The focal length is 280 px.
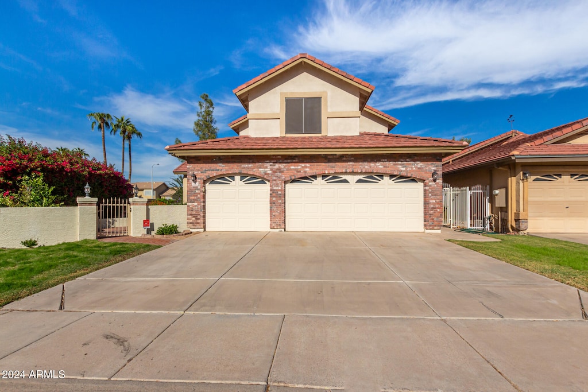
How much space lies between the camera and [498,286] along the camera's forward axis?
529cm

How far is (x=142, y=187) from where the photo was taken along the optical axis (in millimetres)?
72500

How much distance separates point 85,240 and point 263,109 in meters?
8.82

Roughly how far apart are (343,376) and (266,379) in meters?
0.75

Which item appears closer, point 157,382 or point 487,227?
point 157,382

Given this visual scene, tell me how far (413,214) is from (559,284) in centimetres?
662

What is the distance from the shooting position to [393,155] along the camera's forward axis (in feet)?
38.8

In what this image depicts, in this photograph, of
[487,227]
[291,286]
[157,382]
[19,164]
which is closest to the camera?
[157,382]

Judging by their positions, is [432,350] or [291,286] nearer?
[432,350]

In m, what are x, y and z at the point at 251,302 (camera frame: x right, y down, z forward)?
(-0.67, 1.70, 4.52)

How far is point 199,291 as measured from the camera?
197 inches

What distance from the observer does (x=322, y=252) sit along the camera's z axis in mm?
8094

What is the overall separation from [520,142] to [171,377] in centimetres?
1679

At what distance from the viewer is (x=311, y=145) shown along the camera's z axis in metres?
11.7

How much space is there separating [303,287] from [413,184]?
8.52 meters

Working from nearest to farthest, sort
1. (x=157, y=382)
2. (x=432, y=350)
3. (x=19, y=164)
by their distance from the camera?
(x=157, y=382) → (x=432, y=350) → (x=19, y=164)

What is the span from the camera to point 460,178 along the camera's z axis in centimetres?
1662

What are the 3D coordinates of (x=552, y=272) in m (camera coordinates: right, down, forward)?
(5.55, 1.65, 6.09)

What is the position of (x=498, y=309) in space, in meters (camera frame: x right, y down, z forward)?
(3.09, 1.71, 4.30)

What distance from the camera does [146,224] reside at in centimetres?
1123

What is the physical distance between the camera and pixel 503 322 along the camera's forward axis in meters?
3.88

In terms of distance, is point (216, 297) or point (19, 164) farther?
point (19, 164)

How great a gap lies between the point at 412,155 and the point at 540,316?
858 centimetres
